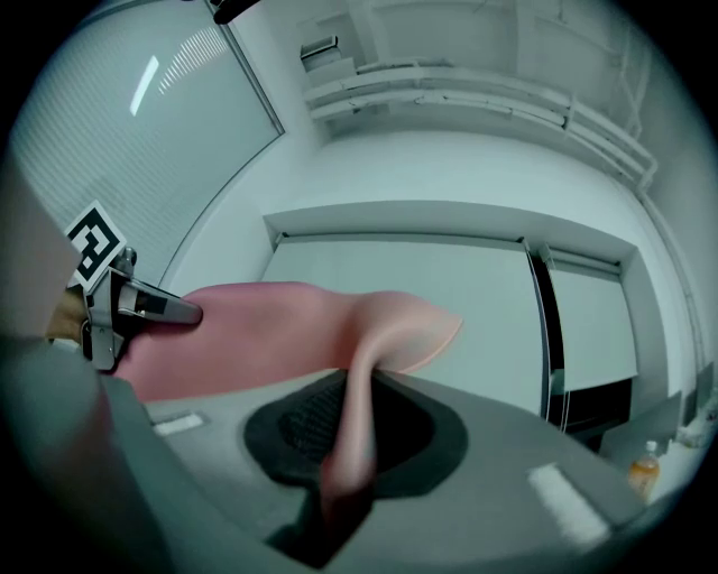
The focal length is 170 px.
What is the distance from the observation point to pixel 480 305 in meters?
0.522

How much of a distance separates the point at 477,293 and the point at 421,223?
14.28 inches

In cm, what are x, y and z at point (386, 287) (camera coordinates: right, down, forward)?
(8.8, 0.9, 63.6)

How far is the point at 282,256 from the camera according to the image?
33.64 inches

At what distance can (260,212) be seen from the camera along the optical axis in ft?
2.637

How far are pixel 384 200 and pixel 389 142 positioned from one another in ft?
2.213

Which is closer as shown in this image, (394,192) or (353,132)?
(394,192)

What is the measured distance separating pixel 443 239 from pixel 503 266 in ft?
0.877

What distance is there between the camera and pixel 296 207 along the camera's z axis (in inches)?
30.46

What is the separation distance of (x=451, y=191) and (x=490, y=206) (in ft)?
0.549

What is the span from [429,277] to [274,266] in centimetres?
75.7

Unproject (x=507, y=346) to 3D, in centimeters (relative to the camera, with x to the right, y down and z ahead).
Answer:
(47.6, 20.4, 44.2)

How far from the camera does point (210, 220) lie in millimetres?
551

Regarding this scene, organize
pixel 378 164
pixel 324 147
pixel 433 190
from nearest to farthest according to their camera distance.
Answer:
pixel 433 190
pixel 378 164
pixel 324 147

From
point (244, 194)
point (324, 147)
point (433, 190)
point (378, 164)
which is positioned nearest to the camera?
point (433, 190)

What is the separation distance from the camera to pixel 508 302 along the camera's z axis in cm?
50.0

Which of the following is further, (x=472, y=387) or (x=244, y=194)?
(x=244, y=194)

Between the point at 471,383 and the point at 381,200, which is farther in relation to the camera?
the point at 381,200

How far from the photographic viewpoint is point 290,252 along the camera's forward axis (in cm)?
85.1

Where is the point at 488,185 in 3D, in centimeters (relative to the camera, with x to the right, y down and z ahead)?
(53.8, -42.9, 56.9)

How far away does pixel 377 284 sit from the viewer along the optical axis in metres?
0.652

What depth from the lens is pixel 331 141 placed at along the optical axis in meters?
1.192

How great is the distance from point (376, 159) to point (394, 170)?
197 mm
